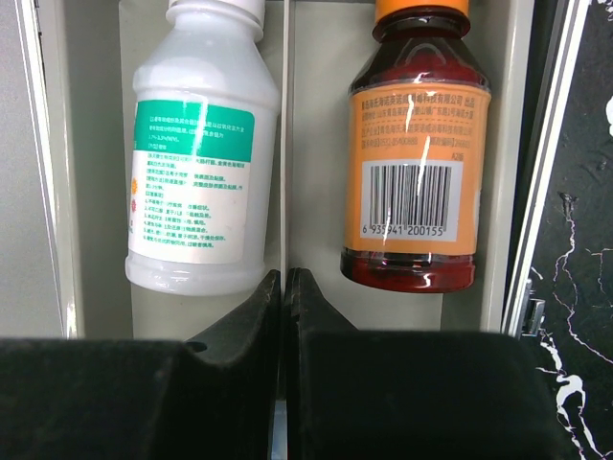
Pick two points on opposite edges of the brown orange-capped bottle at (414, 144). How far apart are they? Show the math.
True span: about 4.0 cm
Opposite edges: (350, 141), (483, 148)
Span in the image = sqrt((483 - 350)^2 + (148 - 141)^2) = 133 px
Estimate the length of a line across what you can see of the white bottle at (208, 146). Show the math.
True span: about 4.1 cm
Opposite edges: (134, 143), (272, 149)
Span in the image = sqrt((272 - 134)^2 + (149 - 143)^2) = 138 px
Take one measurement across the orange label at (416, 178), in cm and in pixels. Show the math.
True span: about 5.0 cm
Opposite edges: (413, 253), (421, 84)
Span in the image = sqrt((421 - 413)^2 + (253 - 84)^2) = 169 px
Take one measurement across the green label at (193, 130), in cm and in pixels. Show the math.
True span: about 1.5 cm
Opposite edges: (191, 155), (197, 102)
Span in the image = sqrt((197 - 191)^2 + (155 - 102)^2) = 53 px
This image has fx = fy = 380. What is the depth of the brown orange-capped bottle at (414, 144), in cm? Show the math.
Depth = focal length * true span / span in the image = 380 * 4.0 / 133 = 11.4 cm
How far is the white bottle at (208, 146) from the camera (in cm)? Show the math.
Depth = focal length * true span / span in the image = 380 * 4.1 / 138 = 11.3 cm
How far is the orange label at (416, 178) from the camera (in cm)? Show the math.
Depth = focal length * true span / span in the image = 380 * 5.0 / 169 = 11.2 cm
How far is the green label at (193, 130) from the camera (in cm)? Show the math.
Depth = focal length * true span / span in the image = 380 * 1.5 / 53 = 10.8 cm
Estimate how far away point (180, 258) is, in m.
0.110
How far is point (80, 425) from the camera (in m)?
0.029
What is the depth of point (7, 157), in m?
0.199
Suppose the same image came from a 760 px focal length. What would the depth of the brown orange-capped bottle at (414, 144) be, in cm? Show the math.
Depth = focal length * true span / span in the image = 760 * 4.0 / 133 = 22.9 cm
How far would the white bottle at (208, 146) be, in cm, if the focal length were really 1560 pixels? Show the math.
Depth = focal length * true span / span in the image = 1560 * 4.1 / 138 = 46.3 cm
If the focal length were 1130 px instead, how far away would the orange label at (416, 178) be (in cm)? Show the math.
Depth = focal length * true span / span in the image = 1130 * 5.0 / 169 = 33.4 cm
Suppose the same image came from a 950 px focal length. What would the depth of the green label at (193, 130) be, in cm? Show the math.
Depth = focal length * true span / span in the image = 950 * 1.5 / 53 = 26.9 cm
